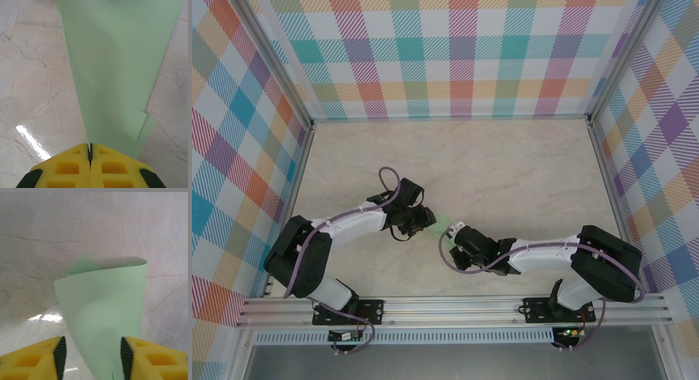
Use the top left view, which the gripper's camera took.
is the surface at <104, 138> more distant from the lens than the surface at <77, 148>
Write 1 for yes and 0 for no. Answer: 1
closer one? the surface at <60, 172> / the pale green paper plane at <117, 58> Answer: surface at <60, 172>
Checking: how far is the surface at <167, 146> from my camera right now? [cm] Leave out the unit. Answer: 10.9
